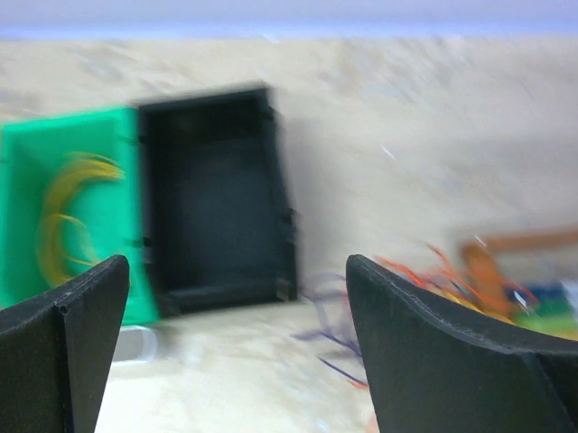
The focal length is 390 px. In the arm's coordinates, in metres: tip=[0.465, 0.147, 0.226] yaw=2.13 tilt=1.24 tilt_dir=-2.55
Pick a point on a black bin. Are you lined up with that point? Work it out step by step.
Black bin: at (218, 214)
Where the gripper would land if it went straight down: (259, 320)
Error right in the picture ≈ -0.038 m
Error up in the picture ≈ 0.101 m
Picture right, in the arm's axes = (cos(yaw), sin(yaw)) = (cos(2.13), sin(2.13)) = (-0.531, 0.848)
Picture up, in the arm's axes = (-sin(yaw), cos(yaw)) = (-0.848, -0.531)
Move = error right * picture right + error up * picture up = -0.038 * (-0.531, 0.848) + 0.101 * (-0.848, -0.531) = (-0.065, -0.086) m
Target = tip + move = (0.465, 0.147) + (-0.065, -0.086) = (0.400, 0.061) m
Distance to move = sqrt((-0.065)^2 + (-0.086)^2) = 0.108 m
Lined up (within 0.02 m)? 0.108 >= 0.02, so no
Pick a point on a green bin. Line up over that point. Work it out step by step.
Green bin: at (42, 143)
Where the gripper would land if it went straight down: (259, 320)
Error right in the picture ≈ -0.193 m
Error up in the picture ≈ 0.153 m
Picture right, in the arm's axes = (cos(yaw), sin(yaw)) = (cos(2.13), sin(2.13)) = (-0.531, 0.848)
Picture up, in the arm's axes = (-sin(yaw), cos(yaw)) = (-0.848, -0.531)
Move = error right * picture right + error up * picture up = -0.193 * (-0.531, 0.848) + 0.153 * (-0.848, -0.531) = (-0.027, -0.245) m
Target = tip + move = (0.465, 0.147) + (-0.027, -0.245) = (0.438, -0.098) m
Distance to move = sqrt((-0.027)^2 + (-0.245)^2) = 0.246 m
Lined up before moving (within 0.02 m)? 0.246 >= 0.02, so no
